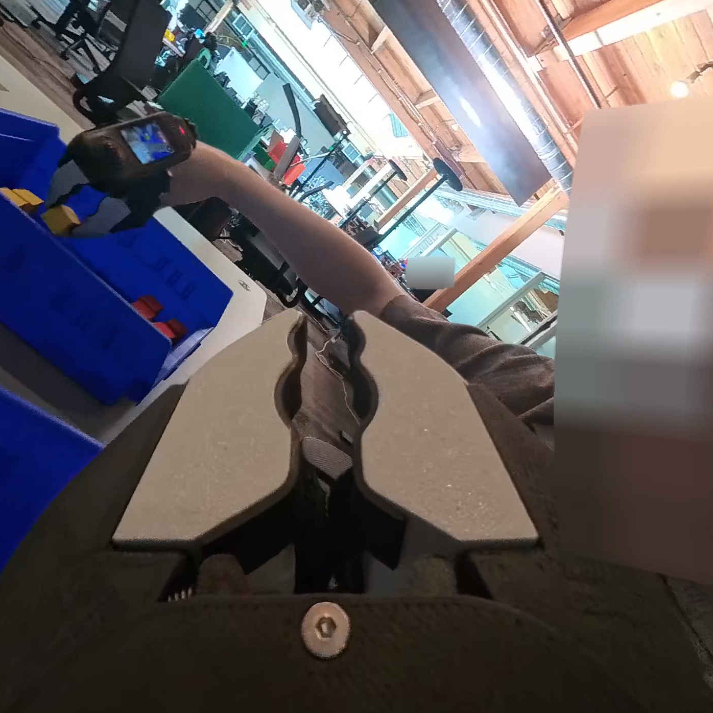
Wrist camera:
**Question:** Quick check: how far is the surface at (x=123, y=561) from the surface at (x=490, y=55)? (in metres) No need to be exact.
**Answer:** Somewhere around 4.32 m.

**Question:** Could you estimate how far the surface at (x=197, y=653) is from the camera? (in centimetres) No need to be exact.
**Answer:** 5 cm.

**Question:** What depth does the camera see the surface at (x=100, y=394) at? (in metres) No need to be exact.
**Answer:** Roughly 0.36 m from the viewpoint.

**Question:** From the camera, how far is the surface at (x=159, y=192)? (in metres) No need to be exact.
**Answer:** I'd estimate 0.41 m.

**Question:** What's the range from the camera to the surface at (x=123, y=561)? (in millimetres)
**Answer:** 59 mm, roughly.

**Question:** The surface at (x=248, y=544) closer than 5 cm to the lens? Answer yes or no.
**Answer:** No

